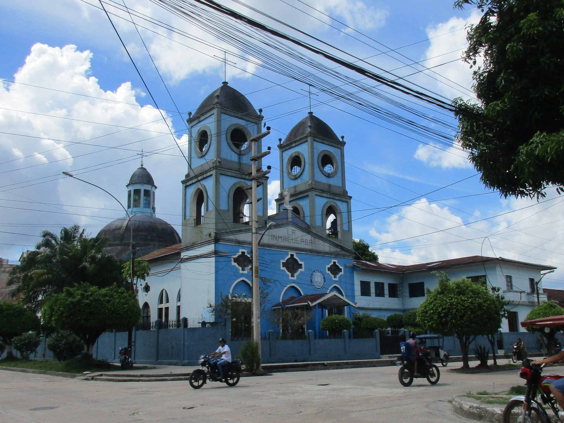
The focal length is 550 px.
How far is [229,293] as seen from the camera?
31.8m

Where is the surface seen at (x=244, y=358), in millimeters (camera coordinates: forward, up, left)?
(20218, -5442, 1402)

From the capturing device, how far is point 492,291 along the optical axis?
3173 cm

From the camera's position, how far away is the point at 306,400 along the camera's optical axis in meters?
11.7

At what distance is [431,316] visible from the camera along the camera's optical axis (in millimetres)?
20505

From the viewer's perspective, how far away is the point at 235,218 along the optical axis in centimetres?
3553

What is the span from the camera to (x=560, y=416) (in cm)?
623

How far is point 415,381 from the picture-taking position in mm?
16160

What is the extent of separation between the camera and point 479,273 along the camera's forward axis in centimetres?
4131

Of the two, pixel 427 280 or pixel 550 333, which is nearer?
pixel 550 333

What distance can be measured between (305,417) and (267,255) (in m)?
25.6

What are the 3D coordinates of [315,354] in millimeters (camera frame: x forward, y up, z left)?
(28340, -7483, -1744)

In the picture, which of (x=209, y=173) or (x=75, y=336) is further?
(x=209, y=173)

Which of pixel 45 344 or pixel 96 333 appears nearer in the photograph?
pixel 96 333

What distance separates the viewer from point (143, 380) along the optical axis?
64.4 feet

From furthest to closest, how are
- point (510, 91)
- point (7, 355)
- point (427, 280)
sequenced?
point (427, 280)
point (7, 355)
point (510, 91)

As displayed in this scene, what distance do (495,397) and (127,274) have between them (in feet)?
84.5

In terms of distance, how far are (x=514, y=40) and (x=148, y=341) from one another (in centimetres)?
2396

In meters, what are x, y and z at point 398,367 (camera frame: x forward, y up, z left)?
(25.95, -7.48, -5.61)

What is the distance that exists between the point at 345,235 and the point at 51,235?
1985 centimetres

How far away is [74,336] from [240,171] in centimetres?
1415

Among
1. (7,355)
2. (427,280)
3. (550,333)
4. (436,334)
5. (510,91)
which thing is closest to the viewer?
(550,333)

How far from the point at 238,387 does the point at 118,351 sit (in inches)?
703
